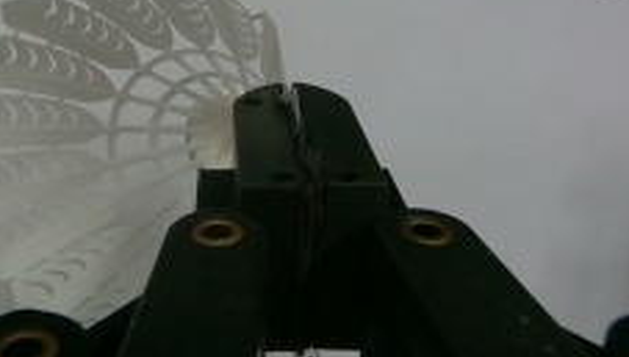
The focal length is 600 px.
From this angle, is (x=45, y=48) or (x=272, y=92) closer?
(x=272, y=92)

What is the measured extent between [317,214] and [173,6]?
0.096 meters

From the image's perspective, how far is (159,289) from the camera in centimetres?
6.3

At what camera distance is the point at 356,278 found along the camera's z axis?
0.083 metres

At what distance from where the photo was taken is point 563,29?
320mm

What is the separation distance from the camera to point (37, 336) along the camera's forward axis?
58 mm

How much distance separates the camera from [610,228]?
25.7 cm

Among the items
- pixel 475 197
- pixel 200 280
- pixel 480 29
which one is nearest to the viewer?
pixel 200 280

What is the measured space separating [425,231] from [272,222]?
19mm

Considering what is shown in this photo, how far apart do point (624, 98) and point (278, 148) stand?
258 mm

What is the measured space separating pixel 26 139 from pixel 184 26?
0.167ft

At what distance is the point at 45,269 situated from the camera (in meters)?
0.149

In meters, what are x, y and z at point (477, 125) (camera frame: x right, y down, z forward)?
(0.070, -0.024, 0.273)

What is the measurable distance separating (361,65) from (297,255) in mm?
209

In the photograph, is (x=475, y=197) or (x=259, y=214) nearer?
(x=259, y=214)

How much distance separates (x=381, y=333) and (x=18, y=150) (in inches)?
4.34

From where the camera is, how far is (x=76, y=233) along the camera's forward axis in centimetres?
14.7

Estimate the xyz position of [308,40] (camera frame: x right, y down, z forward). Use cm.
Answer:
(-0.3, -6.6, 28.3)

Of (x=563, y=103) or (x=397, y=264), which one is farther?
(x=563, y=103)

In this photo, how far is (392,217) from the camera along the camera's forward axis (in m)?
0.079

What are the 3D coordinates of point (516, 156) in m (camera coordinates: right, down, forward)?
(0.084, -0.010, 0.268)

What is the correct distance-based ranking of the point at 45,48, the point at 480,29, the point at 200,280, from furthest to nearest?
1. the point at 480,29
2. the point at 45,48
3. the point at 200,280

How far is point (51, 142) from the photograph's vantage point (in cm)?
14.7
